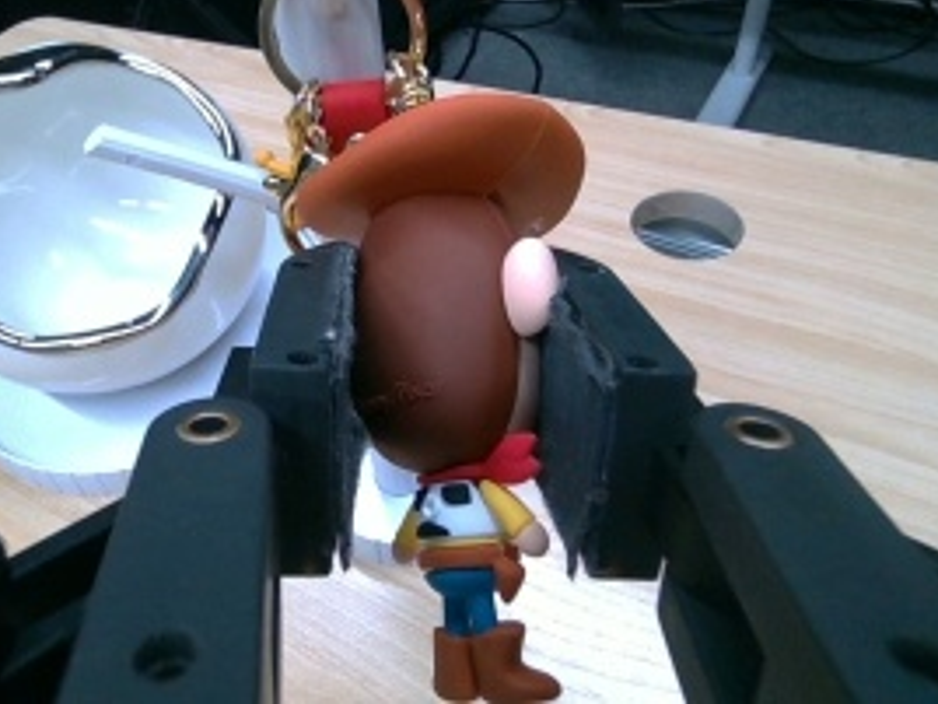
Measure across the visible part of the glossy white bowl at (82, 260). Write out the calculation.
Real span ≈ 12.6 cm
Edge pixels: (19, 54), (134, 384)
Span in pixels = √((134 − 19)² + (384 − 54)²) = 349 px
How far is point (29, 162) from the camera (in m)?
0.311
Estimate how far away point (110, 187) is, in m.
0.336
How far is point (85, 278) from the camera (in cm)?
33.0
